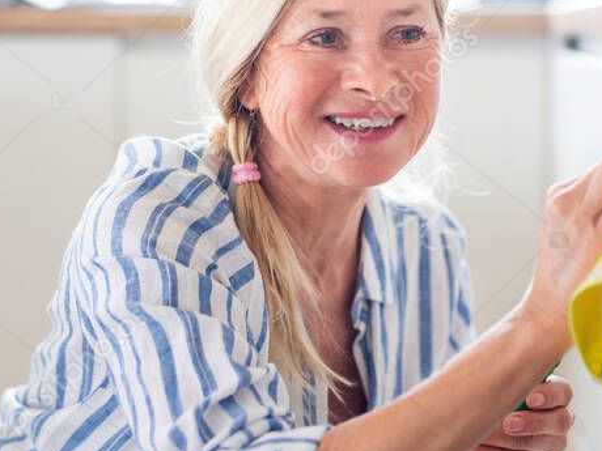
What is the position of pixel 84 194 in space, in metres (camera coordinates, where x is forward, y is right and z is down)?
(1.95, -0.33, -0.05)

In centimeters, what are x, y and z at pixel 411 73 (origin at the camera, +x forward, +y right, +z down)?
(108, 9, -13)

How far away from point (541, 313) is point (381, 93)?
1.15ft

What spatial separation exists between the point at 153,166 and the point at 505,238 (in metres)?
0.99

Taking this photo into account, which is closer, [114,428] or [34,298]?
[114,428]

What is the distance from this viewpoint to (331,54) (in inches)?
42.3

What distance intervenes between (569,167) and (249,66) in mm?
624

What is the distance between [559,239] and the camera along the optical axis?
2.35ft

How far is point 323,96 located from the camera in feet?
3.52

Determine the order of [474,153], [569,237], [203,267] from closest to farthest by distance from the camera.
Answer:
[569,237], [203,267], [474,153]

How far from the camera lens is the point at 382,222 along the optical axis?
4.25 ft

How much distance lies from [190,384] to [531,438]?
350 mm

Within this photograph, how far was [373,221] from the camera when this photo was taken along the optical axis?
50.4 inches

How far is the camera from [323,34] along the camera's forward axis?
1070 millimetres

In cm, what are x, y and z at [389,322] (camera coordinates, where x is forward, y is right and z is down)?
(127, 9, 9)

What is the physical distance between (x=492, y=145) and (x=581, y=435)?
0.51 metres

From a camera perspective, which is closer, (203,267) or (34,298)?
(203,267)

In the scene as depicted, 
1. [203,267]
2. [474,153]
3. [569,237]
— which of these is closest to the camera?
[569,237]

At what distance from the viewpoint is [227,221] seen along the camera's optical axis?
1052 millimetres

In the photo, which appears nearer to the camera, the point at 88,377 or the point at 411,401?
the point at 411,401

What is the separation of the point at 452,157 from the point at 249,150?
2.63 feet

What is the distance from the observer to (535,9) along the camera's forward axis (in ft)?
6.21

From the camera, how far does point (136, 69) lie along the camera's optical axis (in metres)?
1.92
